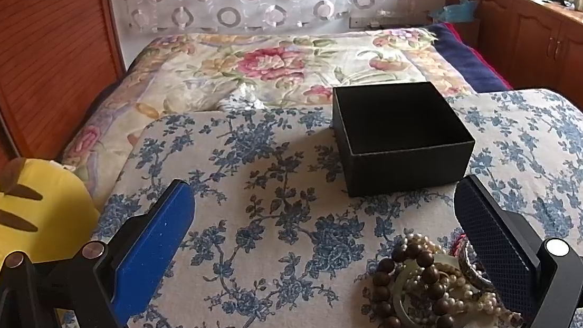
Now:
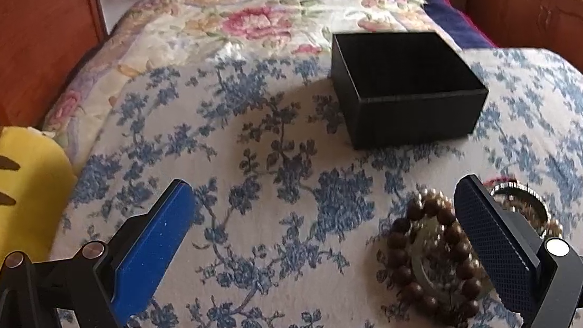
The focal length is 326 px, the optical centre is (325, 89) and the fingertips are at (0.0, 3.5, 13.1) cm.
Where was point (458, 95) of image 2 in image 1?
[445, 147]
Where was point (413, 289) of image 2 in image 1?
[392, 322]
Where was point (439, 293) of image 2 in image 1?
[415, 326]
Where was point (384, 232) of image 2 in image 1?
[370, 271]
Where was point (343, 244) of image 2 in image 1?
[334, 281]
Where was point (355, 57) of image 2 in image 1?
[351, 112]
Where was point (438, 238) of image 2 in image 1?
[418, 278]
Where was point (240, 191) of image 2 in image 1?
[246, 233]
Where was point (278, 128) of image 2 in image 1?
[282, 177]
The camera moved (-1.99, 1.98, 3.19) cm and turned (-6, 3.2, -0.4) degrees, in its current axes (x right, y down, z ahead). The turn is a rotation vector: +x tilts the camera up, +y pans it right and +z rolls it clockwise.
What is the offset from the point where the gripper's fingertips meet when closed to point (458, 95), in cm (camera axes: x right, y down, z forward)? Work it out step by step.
Same point in image 1: (445, 147)
Lens distortion: small
Without the rotation = (445, 147) rotated by (6, -3.2, 0.4) degrees = (423, 112)
Disparity in x = 423 − 458 = -35 px
Pixels from centre = 423 − 325 = 98 px
Depth = (focal length × move right − pixels from centre × move ahead) ÷ disparity = (326 × (-1.99) − 98 × 3.19) ÷ (-35) = (-648.74 − 312.62) ÷ (-35) = -961.36 ÷ (-35) = 27.5 cm
Right of the camera ≈ 12.0 cm
Down from the camera ≈ 0.5 cm
Offset = (right, down, depth) − fingertips = (12.0, 0.5, 27.5) − (0.0, 3.5, 13.1) = (12.0, -3.0, 14.4) cm
Between the fingers? no
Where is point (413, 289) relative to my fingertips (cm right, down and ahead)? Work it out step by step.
Same point in image 1: (392, 322)
Lens distortion: noticeable, but triangulation still works here
Without the rotation = (392, 322) rotated by (6, -3.2, 0.4) degrees = (368, 272)
Disparity in x = 368 − 413 = -45 px
Pixels from centre = 368 − 325 = 43 px
Depth = (focal length × move right − pixels from centre × move ahead) ÷ disparity = (326 × (-1.99) − 43 × 3.19) ÷ (-45) = (-648.74 − 137.17) ÷ (-45) = -785.91 ÷ (-45) = 17.5 cm
Right of the camera ≈ 5.7 cm
Down from the camera ≈ 12.8 cm
Offset = (right, down, depth) − fingertips = (5.7, 12.8, 17.5) − (0.0, 3.5, 13.1) = (5.7, 9.3, 4.4) cm
Between the fingers? no
